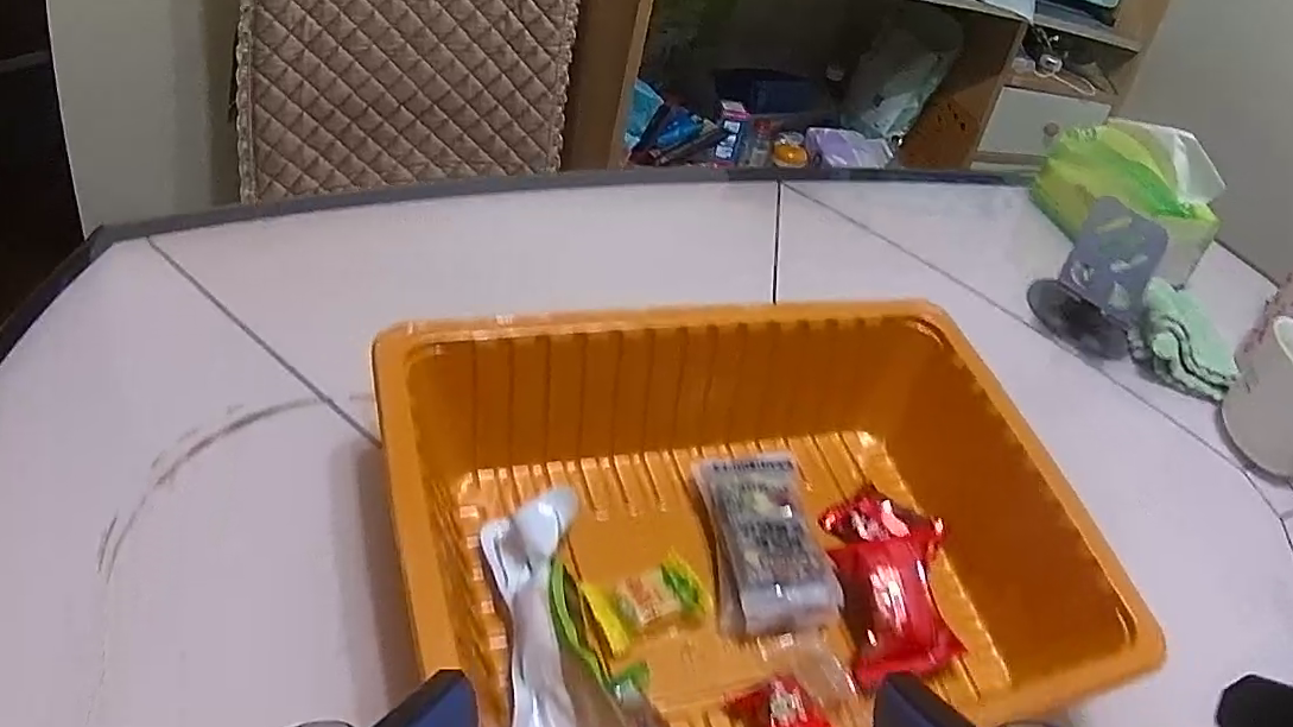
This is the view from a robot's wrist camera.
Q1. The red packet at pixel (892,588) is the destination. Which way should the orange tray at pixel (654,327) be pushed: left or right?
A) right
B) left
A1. A

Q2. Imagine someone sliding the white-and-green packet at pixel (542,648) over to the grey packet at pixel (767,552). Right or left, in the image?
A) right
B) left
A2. A

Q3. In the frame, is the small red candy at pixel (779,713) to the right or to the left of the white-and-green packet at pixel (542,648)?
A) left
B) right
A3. B

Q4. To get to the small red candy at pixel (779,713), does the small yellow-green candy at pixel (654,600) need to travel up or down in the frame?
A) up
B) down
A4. B

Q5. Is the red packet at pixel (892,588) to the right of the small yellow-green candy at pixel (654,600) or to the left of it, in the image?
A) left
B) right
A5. B

